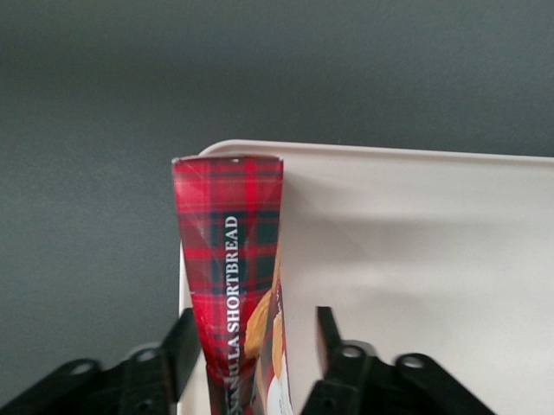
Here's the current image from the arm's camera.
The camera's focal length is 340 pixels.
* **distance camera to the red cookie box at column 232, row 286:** 4.5 inches
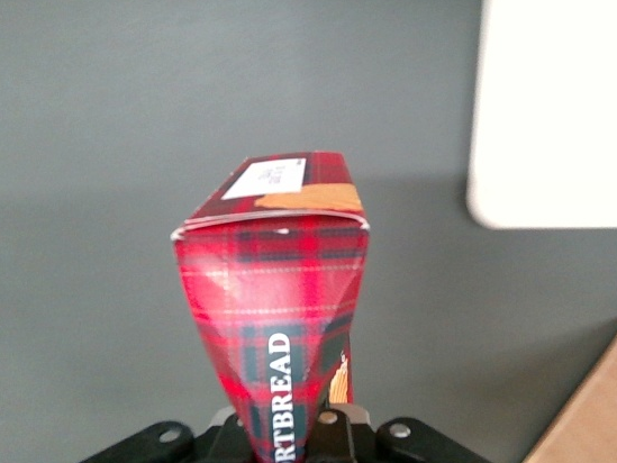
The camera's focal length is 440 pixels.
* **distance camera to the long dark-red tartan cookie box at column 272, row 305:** 3.6 inches
